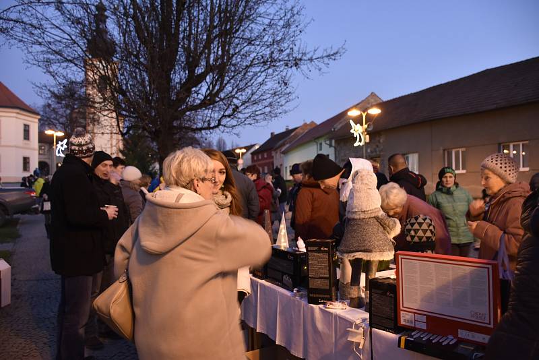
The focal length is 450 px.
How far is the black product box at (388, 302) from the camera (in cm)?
238.9
